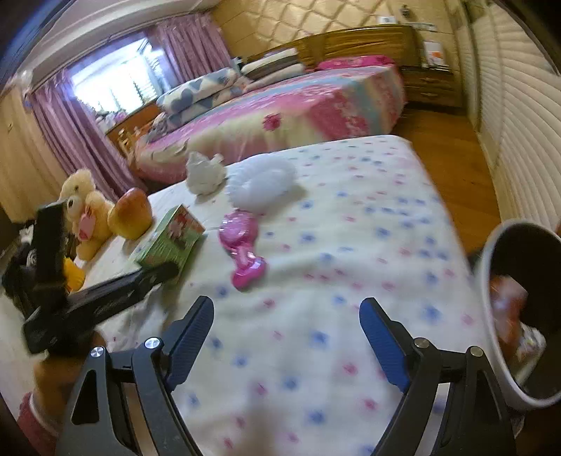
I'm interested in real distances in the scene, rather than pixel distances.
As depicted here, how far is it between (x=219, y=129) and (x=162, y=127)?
3.662 feet

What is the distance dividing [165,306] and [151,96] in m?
3.332

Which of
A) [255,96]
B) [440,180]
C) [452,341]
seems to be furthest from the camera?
[255,96]

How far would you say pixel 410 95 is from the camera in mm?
1400

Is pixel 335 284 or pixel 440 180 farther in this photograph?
pixel 440 180

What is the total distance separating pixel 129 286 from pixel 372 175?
24.9cm

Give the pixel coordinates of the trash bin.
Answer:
(491, 315)

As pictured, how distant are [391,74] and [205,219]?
1.701 meters

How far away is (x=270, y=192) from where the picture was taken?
0.758ft

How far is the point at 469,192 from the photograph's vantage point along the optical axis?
72.6cm

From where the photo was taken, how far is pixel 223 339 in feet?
0.471

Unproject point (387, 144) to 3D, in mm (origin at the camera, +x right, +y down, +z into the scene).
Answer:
(141, -134, 255)

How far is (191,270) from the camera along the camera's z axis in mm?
206

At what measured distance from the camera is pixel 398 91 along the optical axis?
1178 mm

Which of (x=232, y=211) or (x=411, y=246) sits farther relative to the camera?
(x=232, y=211)

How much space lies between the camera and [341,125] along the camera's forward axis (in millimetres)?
609

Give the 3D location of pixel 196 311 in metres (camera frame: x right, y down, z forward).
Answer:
(-0.042, 0.033, 0.094)

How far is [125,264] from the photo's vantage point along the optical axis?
10.79 inches
